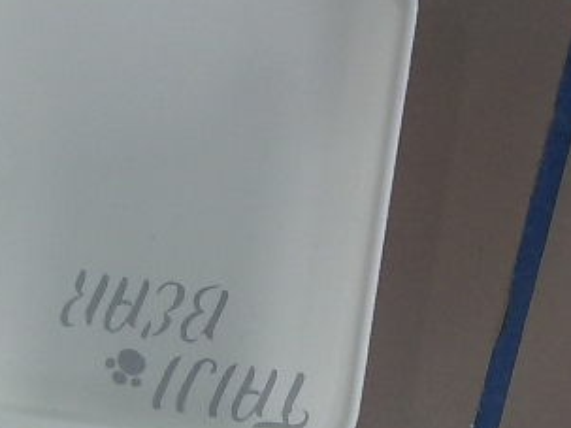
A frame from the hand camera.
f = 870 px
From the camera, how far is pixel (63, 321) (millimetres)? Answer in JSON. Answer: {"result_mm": 361}
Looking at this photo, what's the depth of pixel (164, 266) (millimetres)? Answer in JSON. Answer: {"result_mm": 357}
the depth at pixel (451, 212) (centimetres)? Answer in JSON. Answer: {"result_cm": 34.7}
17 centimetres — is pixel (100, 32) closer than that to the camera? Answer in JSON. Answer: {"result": false}
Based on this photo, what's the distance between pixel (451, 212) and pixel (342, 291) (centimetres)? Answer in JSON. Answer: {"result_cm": 5.4}
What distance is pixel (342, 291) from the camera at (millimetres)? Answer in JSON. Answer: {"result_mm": 351}
